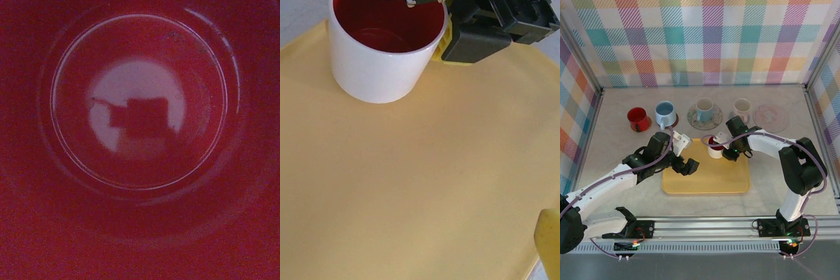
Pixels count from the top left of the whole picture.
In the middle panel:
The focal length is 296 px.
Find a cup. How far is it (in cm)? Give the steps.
Pixel: (374, 69)
Edge pixels: (329, 16), (426, 64)
Apparent size = √((426 − 329)² + (64 − 16)²) = 108 px
True size ≈ 7.9 cm
Depth = focal length × true size / apparent size = 296 × 7.9 / 108 = 21.7 cm
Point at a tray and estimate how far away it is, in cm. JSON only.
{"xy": [374, 197], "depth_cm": 23.3}
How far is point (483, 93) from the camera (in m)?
0.29
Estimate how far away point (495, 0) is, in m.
0.18
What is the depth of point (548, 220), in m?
0.09
